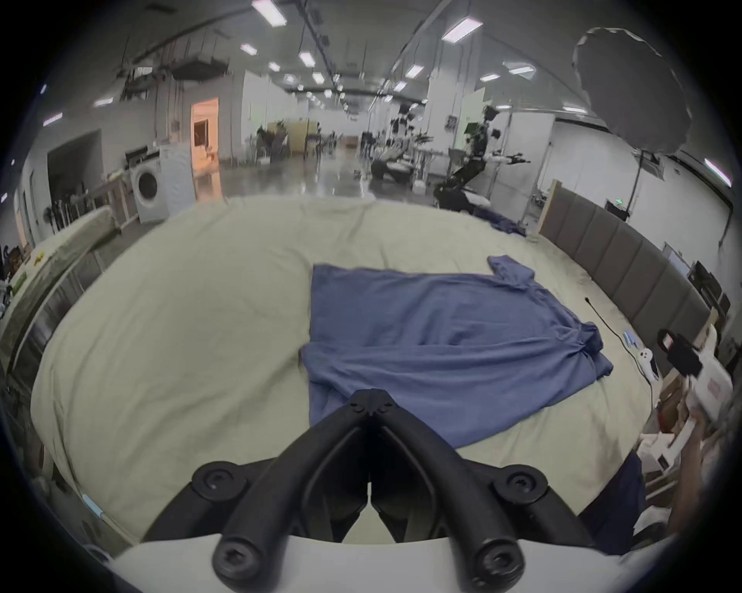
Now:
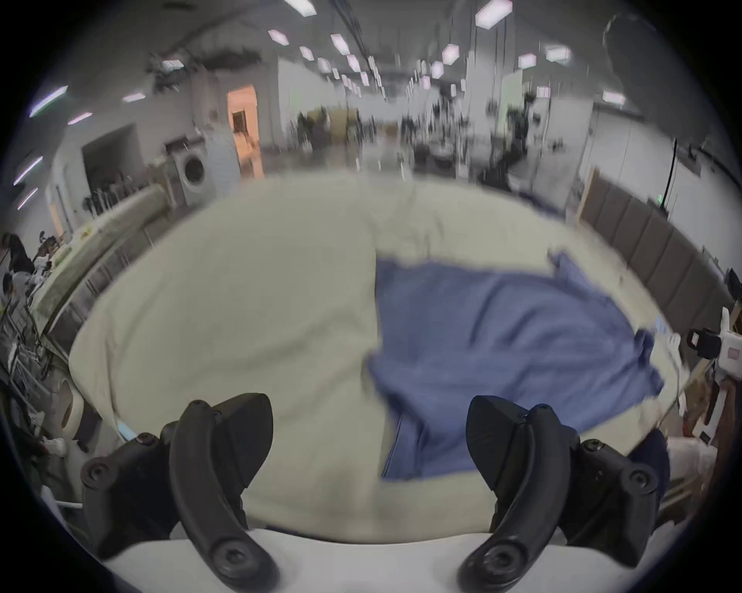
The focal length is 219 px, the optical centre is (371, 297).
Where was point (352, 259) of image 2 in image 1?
[277, 318]
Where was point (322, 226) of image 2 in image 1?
[250, 268]
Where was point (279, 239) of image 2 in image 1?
[203, 288]
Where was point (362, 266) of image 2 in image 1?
[287, 328]
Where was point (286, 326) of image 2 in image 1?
[202, 413]
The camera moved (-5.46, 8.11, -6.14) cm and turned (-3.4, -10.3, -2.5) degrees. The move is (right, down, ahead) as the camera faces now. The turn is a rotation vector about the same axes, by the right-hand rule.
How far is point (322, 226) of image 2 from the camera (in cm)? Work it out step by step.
Match in image 1: (250, 268)
Lens distortion: too large to triangulate
Depth by eye ≈ 51.7 cm
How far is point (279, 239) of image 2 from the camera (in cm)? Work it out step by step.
Match in image 1: (203, 288)
Lens distortion: too large to triangulate
Depth by eye ≈ 46.8 cm
